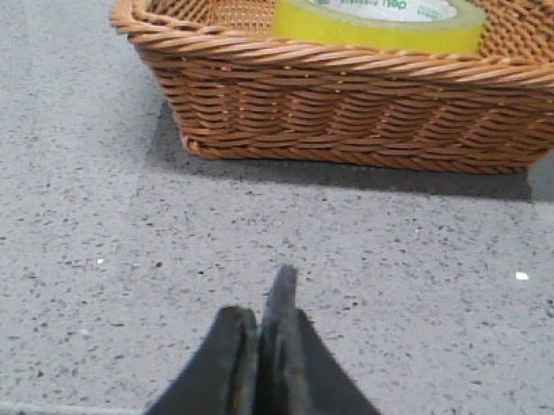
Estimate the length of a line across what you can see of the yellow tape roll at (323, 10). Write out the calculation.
Actual span ~ 10.3 cm
Opposite edges: (276, 4), (482, 24)
Span in the image = sqrt((482 - 276)**2 + (24 - 4)**2) = 207 px
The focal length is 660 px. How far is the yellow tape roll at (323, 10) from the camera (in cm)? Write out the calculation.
Distance = focal length * actual span / span in the image = 660 * 10.3 / 207 = 32.8 cm
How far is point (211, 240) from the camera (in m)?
0.258
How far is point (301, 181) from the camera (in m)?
0.309
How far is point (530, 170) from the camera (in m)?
0.343
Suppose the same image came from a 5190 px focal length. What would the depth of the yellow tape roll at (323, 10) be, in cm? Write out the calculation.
Distance = focal length * actual span / span in the image = 5190 * 10.3 / 207 = 258.2 cm
